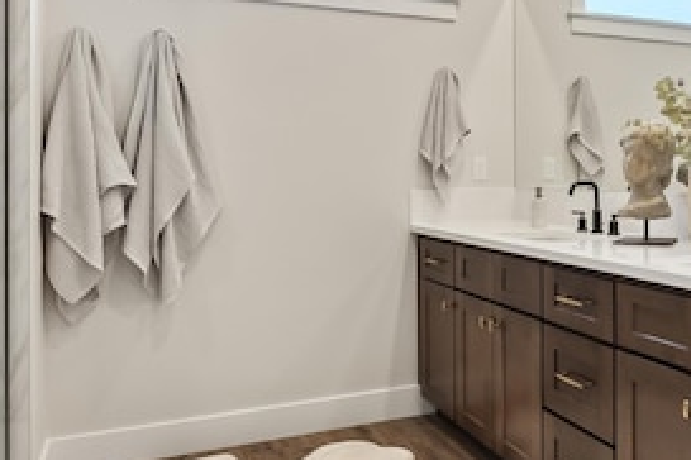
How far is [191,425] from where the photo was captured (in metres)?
3.13

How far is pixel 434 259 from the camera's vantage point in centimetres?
318

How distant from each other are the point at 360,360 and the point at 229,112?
121cm

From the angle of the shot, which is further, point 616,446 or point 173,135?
point 173,135

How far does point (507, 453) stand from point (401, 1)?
198 centimetres

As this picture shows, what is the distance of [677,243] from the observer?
239cm

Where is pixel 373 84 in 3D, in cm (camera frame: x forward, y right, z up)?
(327, 14, 65)

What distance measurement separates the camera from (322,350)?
3.29 meters

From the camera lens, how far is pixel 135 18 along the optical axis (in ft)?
9.85

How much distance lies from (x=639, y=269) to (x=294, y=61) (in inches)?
73.9

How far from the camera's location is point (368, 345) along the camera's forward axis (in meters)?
3.35

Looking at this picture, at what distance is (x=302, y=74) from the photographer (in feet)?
10.5

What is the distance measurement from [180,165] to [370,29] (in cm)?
102

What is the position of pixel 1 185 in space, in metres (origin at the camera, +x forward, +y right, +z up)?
(2.52, -1.04, 0.14)

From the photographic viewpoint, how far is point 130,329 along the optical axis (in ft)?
10.0

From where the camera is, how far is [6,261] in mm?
2560

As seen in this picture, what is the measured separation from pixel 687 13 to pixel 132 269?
230 centimetres

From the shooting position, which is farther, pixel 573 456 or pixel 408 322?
pixel 408 322

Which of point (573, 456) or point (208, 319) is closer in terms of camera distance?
point (573, 456)

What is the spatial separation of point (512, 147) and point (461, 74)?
438mm

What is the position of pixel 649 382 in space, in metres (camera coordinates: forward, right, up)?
(1.78, 0.77, -0.39)
